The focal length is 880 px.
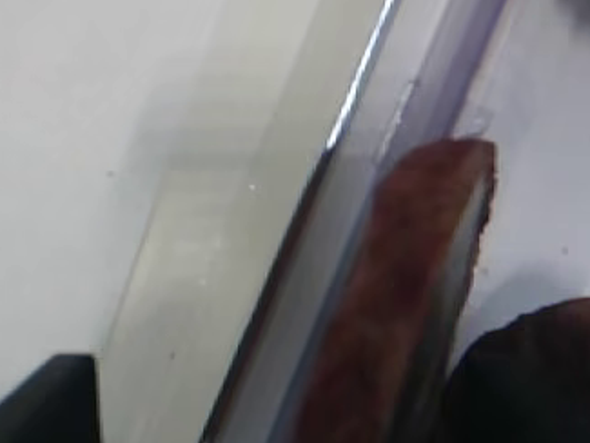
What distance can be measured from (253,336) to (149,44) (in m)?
0.07

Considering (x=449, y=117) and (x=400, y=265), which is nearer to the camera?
(x=400, y=265)

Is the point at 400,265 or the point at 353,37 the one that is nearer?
the point at 400,265

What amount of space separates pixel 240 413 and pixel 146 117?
0.223 ft

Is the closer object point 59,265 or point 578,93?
point 59,265

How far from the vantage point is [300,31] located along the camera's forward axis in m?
0.19

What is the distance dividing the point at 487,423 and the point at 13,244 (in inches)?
4.53

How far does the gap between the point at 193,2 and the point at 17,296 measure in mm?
72

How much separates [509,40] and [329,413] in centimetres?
11.9

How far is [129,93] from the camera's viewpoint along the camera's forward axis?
0.611ft

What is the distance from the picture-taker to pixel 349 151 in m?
0.20

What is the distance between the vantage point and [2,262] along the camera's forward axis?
0.18m

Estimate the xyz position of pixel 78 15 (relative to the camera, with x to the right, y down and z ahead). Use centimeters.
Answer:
(-4.5, -4.3, 18.3)

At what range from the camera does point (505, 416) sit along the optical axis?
0.10 meters

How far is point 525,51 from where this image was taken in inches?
8.05

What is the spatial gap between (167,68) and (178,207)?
3.0 cm

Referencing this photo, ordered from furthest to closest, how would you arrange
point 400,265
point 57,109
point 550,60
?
point 550,60
point 57,109
point 400,265

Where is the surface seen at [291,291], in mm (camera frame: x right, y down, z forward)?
(-1, 16, 196)

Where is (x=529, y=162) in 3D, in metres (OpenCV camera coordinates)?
(0.054, -0.014, 0.206)

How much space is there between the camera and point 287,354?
198 mm

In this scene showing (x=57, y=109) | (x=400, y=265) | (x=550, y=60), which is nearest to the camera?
(x=400, y=265)

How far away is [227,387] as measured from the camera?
194mm

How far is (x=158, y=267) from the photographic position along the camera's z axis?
0.19m
